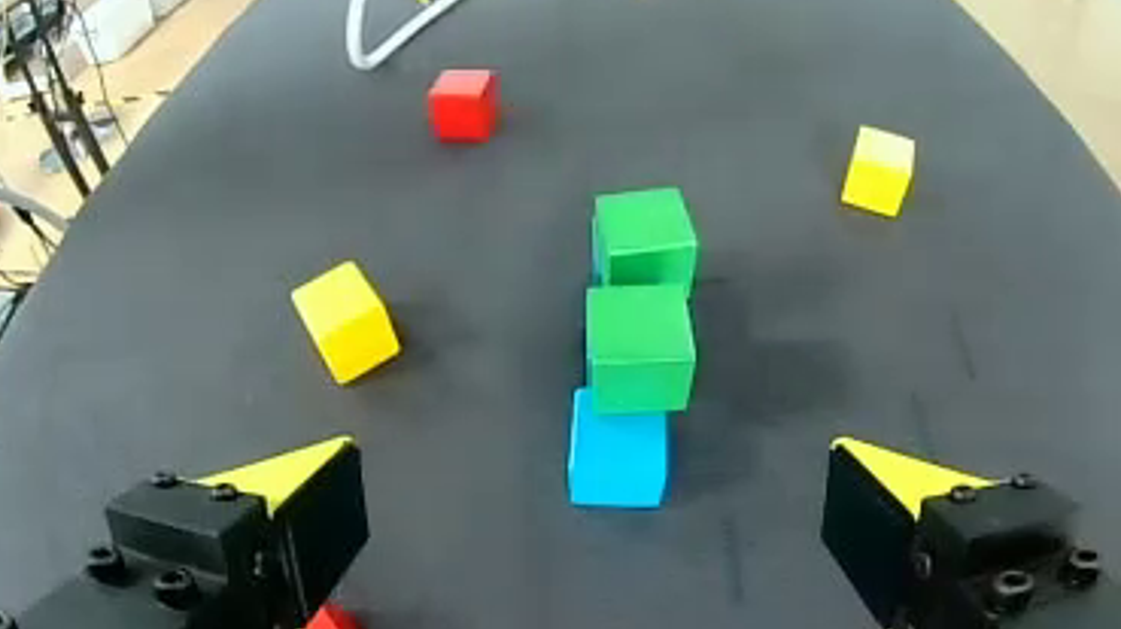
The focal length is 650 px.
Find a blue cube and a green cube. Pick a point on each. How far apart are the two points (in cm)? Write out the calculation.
Blue cube: at (615, 472), depth ≈ 18.7 cm
Green cube: at (636, 323), depth ≈ 18.6 cm
Difference across the image ≈ 4.7 cm
Depth difference = 18.7 - 18.6 = 0.1 cm
Straight-line distance = sqrt(difference across the image^2 + depth difference^2) = sqrt(4.7^2 + 0.1^2) = 4.7 cm
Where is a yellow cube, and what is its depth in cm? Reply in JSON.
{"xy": [338, 305], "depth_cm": 22.6}
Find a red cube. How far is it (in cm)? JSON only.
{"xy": [466, 92], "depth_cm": 33.8}
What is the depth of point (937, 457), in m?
0.21
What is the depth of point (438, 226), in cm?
30.3
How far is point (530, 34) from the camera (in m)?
0.45
